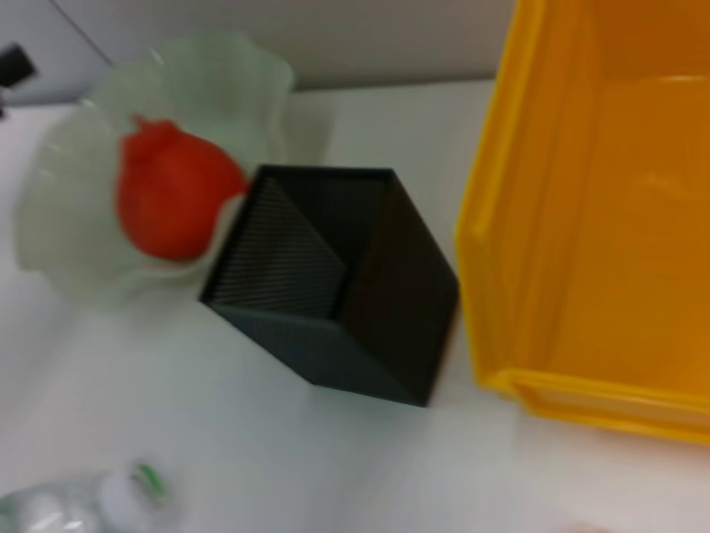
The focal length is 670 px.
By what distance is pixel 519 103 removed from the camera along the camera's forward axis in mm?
265

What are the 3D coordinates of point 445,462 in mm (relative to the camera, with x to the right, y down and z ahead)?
(39, 93, 321)

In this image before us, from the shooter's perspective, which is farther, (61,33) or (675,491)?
(61,33)

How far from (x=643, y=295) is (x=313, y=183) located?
167 millimetres

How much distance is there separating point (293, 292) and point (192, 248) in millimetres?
115

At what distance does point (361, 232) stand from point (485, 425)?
11.2 cm

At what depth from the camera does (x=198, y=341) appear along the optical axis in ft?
1.379

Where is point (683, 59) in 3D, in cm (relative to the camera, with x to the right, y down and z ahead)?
(17.4, -11.3, 36.7)

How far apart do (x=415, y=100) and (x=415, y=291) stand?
0.186 metres

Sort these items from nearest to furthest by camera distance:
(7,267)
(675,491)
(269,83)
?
1. (675,491)
2. (269,83)
3. (7,267)

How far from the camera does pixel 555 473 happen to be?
300 millimetres

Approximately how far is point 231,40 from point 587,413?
342 mm

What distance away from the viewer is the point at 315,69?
0.499m

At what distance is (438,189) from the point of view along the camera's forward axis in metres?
0.408

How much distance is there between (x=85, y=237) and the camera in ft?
1.584

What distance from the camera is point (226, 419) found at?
382mm

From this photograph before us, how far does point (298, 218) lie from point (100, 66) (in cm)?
34.3

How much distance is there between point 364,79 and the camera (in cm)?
49.1

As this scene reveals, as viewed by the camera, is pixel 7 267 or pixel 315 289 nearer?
pixel 315 289

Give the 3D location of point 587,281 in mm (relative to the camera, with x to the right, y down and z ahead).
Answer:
(113, 7, 339)

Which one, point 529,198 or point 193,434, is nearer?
point 529,198

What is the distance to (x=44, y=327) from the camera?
0.484 metres

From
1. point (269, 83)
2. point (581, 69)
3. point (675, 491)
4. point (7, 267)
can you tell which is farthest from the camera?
point (7, 267)
